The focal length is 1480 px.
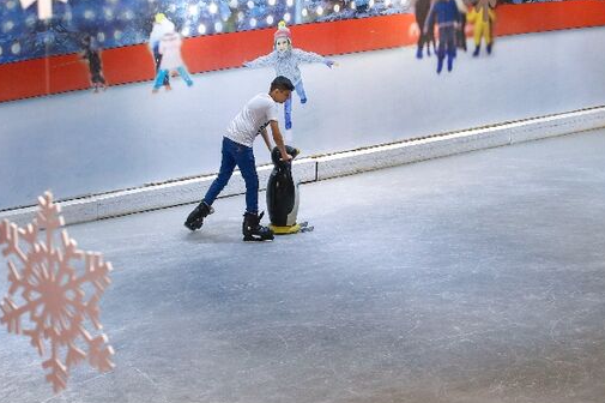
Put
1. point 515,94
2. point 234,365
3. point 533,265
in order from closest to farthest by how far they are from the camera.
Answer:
point 234,365, point 533,265, point 515,94

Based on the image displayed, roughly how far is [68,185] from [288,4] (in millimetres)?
2767

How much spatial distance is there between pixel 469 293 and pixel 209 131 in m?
3.76

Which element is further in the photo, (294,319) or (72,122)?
(72,122)

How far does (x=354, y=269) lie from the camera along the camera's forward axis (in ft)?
39.8

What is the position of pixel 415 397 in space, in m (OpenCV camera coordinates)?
(0.73, 1.26, 9.62)

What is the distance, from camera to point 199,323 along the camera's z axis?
36.2 feet

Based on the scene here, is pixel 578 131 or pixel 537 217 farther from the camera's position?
pixel 578 131

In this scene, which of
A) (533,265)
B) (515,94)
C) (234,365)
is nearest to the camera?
(234,365)

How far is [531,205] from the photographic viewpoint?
45.3 feet

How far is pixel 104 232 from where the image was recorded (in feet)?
44.1

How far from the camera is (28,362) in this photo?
10378 mm

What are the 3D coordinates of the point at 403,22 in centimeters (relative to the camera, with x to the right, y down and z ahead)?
(103, -183, 1508)

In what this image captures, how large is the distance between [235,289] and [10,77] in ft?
9.75

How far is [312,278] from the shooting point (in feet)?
39.1

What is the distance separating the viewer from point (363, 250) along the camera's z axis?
12.6 metres

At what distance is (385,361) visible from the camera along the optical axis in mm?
10203

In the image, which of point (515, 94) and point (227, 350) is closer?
point (227, 350)

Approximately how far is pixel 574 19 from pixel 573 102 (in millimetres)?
938

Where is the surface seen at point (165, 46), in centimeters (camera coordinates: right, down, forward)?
(-127, -144, 1373)

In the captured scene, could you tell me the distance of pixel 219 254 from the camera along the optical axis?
41.4 ft

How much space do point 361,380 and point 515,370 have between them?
1045 millimetres

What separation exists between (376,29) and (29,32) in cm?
373
